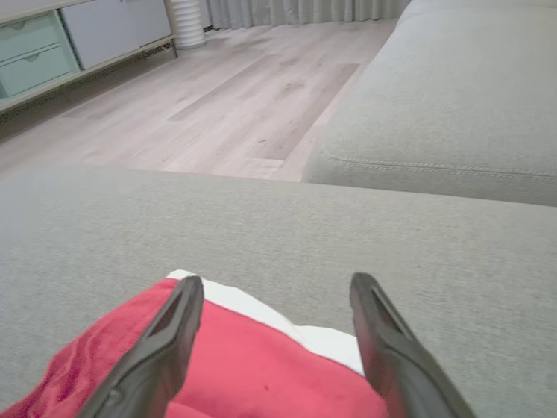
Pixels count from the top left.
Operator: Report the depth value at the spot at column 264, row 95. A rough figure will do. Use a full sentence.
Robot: From the viewpoint of this photo, the spot at column 264, row 95 is 2.0 m away.
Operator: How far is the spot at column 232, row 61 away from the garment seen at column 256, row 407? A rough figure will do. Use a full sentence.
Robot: The spot at column 232, row 61 and the garment seen at column 256, row 407 are 2.8 m apart.
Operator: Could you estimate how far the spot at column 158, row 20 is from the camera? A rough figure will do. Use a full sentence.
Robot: The distance between the camera and the spot at column 158, row 20 comes out to 2.8 m.
